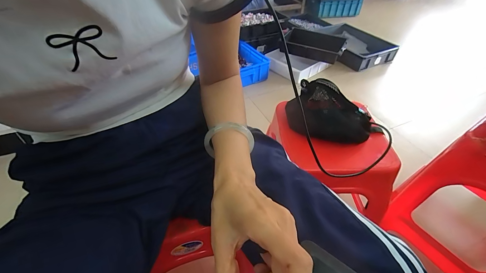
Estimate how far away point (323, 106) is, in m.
0.561
